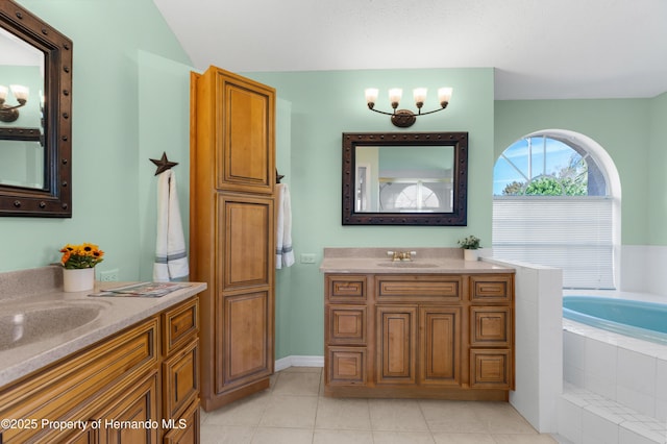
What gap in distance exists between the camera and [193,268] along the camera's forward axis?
6.50 ft

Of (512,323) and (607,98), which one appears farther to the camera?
(607,98)

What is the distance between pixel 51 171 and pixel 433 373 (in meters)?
2.45

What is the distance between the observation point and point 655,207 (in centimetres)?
305

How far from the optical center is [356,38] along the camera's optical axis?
2.24 meters

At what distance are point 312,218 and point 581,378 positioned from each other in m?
2.22

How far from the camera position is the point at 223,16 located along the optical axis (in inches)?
81.1

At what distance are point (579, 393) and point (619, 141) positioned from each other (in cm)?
281

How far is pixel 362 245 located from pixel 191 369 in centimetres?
166

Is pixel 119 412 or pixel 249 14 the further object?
pixel 249 14

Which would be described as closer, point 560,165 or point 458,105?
point 458,105

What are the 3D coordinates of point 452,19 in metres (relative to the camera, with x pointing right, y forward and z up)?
(0.85, 2.05, 1.44)

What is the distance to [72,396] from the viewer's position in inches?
29.1

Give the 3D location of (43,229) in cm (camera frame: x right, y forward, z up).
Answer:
(-127, 126, -3)

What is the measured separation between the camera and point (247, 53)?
245 cm

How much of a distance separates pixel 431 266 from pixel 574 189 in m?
2.39

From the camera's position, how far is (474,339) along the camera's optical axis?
6.63ft

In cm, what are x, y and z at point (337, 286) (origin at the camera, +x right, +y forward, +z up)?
(3, 206, -46)

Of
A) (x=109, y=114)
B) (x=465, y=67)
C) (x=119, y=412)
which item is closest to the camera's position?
(x=119, y=412)

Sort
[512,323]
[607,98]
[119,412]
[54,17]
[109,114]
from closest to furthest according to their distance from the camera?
[119,412], [54,17], [109,114], [512,323], [607,98]

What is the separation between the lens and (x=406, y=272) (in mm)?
2033

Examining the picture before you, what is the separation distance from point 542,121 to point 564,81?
18.4 inches

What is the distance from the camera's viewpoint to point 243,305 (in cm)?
200
